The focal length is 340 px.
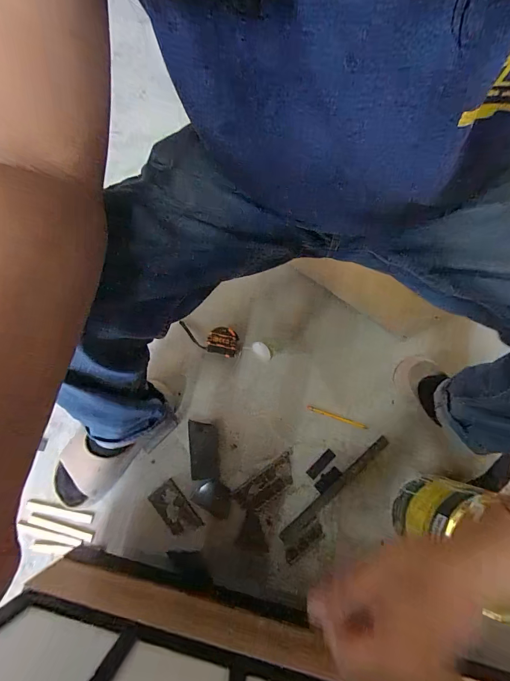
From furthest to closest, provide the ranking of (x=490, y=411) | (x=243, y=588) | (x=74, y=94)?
1. (x=243, y=588)
2. (x=490, y=411)
3. (x=74, y=94)

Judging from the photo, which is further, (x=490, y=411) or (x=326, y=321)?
(x=326, y=321)

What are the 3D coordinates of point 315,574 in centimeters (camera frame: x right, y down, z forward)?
(11.6, 44.6, 65.4)

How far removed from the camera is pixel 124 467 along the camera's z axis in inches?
27.94

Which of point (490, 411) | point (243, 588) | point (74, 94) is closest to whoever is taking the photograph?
point (74, 94)

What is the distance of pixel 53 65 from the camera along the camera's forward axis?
0.217 meters

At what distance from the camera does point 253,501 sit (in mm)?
697

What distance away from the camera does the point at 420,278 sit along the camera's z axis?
1.367 feet

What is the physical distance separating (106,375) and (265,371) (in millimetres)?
425

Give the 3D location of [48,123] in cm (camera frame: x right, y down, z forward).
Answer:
(-13.7, -14.4, 22.8)

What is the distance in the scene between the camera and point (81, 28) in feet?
0.710

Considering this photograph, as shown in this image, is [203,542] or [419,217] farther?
[203,542]

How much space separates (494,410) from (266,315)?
1.542 feet

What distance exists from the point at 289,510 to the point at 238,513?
102mm

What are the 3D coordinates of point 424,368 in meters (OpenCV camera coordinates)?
(0.358, 0.058, 0.723)

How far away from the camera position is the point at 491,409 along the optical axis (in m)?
0.503

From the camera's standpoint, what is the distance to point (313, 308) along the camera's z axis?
2.624 feet

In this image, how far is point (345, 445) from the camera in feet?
2.347

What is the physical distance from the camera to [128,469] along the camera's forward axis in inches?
27.99

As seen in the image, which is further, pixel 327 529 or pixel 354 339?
pixel 354 339

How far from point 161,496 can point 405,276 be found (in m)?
0.611

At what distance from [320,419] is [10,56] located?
27.01 inches

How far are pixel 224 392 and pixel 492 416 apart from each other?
1.595 ft
